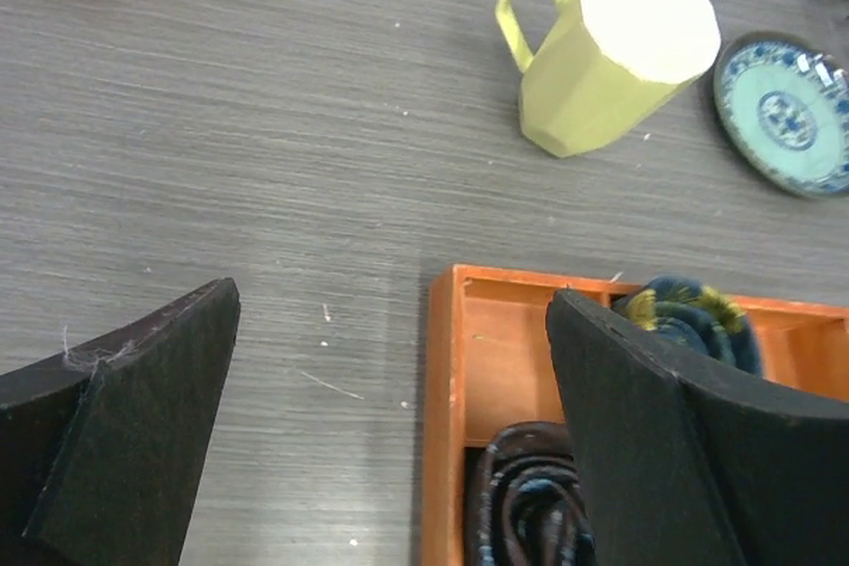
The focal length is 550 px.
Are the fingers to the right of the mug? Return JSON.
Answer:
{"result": false}
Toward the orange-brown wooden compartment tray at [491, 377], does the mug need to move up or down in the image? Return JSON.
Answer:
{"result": "down"}
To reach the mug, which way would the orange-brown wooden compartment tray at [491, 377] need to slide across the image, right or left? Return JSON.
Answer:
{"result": "right"}
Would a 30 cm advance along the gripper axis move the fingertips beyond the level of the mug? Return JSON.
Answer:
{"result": true}
